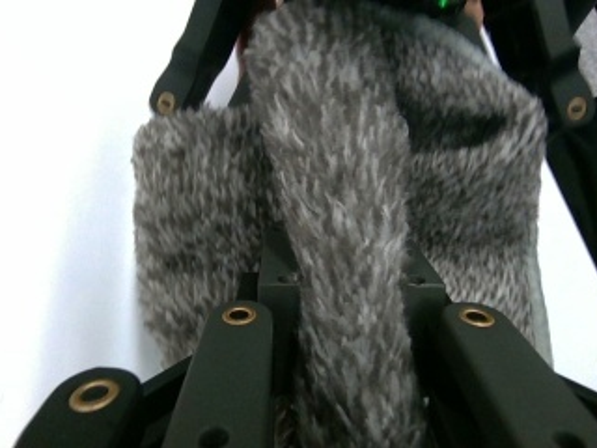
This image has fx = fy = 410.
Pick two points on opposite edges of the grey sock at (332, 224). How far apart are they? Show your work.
True size ≈ 10.3 cm
Edge pixels: (135, 224), (536, 224)
Apparent size = 536 - 135 = 401 px
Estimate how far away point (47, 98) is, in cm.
18.9
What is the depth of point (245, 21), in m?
0.120
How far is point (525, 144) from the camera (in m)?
0.095
